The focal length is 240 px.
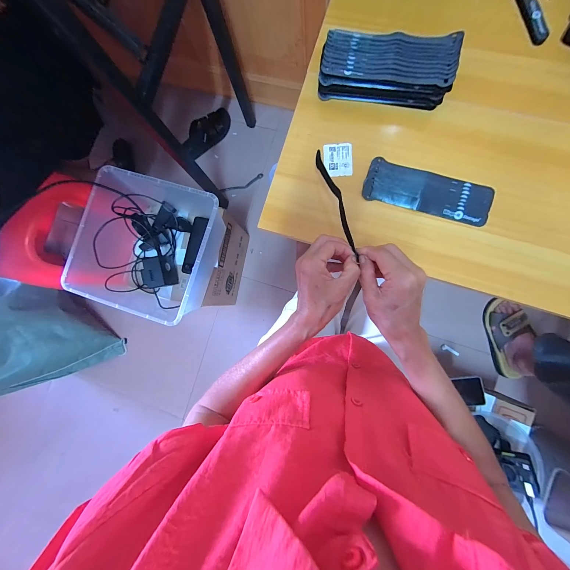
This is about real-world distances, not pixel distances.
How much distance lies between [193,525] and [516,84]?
746mm

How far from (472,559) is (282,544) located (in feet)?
0.322

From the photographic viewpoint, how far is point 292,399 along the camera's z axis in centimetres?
24.0

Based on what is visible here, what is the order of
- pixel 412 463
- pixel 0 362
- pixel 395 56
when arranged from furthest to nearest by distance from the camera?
pixel 0 362
pixel 395 56
pixel 412 463

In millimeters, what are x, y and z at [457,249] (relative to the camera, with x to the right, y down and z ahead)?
(282, -58, 395)

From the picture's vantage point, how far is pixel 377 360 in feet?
1.198

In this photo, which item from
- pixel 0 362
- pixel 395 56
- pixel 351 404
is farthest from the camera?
pixel 0 362

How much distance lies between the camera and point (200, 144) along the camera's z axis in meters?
0.976

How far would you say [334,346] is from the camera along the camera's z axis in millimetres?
400

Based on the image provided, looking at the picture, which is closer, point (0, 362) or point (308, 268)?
point (308, 268)

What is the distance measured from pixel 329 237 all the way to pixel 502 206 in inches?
12.19

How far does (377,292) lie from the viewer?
27.6cm

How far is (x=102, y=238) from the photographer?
0.588 meters

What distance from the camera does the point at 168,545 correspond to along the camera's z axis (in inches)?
5.49

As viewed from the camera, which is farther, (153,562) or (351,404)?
(351,404)

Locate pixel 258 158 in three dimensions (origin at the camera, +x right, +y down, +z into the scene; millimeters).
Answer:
(-109, -517, 988)

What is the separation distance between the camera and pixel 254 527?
0.140m

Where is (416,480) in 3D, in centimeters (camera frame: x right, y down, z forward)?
(10.4, 15.5, 19.1)

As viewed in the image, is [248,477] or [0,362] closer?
[248,477]

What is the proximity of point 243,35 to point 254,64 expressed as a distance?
0.322 ft

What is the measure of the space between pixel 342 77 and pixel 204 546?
1.842 feet

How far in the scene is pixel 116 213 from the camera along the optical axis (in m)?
0.605

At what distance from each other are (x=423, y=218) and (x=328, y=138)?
0.217 m
